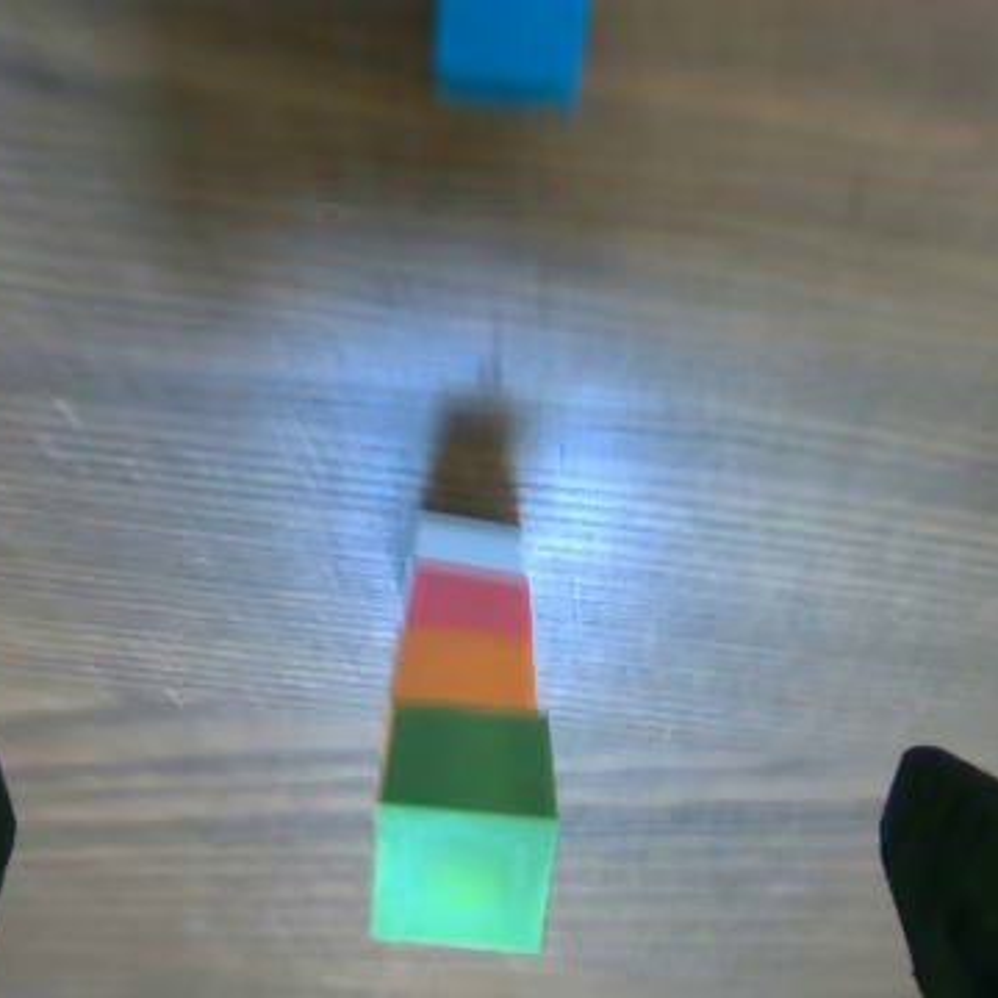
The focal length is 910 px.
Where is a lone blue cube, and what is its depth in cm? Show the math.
Position in the image: (508, 45)
Opposite edges: (433, 56), (583, 56)
Size in pixels = 583 - 433 = 150 px
True size ≈ 2.6 cm
Distance = focal length · true size / size in pixels = 910 · 2.6 / 150 = 15.8 cm
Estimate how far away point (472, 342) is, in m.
0.204
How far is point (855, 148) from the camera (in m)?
0.186
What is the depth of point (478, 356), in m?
0.205
